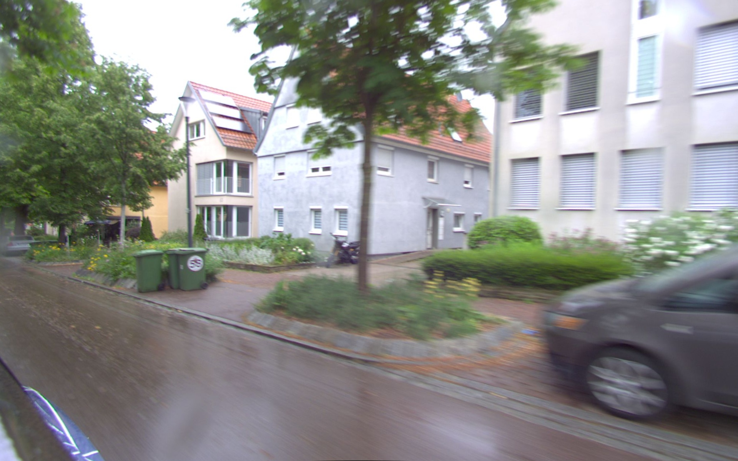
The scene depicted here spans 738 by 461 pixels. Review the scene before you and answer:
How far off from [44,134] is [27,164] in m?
3.59

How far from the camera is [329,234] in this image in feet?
57.1

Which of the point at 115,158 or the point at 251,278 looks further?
the point at 115,158

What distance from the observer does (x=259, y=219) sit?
21.1 m

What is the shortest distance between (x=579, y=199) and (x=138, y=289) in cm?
1237

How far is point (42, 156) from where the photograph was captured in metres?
18.7

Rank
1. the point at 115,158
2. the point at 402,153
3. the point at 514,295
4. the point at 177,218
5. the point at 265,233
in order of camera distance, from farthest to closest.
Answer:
the point at 177,218 → the point at 265,233 → the point at 402,153 → the point at 115,158 → the point at 514,295

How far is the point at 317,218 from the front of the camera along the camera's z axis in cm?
1843

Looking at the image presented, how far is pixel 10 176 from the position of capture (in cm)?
1820

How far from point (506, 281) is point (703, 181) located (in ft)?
19.2

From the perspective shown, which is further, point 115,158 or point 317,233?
point 317,233

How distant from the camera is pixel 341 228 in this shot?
17451 mm

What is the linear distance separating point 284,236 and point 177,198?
15.0 m

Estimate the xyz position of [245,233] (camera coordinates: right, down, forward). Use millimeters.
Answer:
(-7591, 252, 24692)

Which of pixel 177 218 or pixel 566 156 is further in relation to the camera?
pixel 177 218

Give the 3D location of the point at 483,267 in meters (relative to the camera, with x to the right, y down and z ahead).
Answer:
(2.63, 0.83, 8.38)

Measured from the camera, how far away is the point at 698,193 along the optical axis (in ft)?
30.8

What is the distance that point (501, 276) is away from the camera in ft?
26.8

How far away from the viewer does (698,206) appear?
30.7 feet

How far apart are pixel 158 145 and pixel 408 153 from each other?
34.9 feet

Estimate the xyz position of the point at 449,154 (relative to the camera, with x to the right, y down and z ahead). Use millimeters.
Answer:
(4491, -3773, 19973)

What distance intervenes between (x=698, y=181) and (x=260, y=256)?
13067mm

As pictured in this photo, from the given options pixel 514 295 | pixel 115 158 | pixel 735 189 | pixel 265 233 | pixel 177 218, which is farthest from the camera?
pixel 177 218
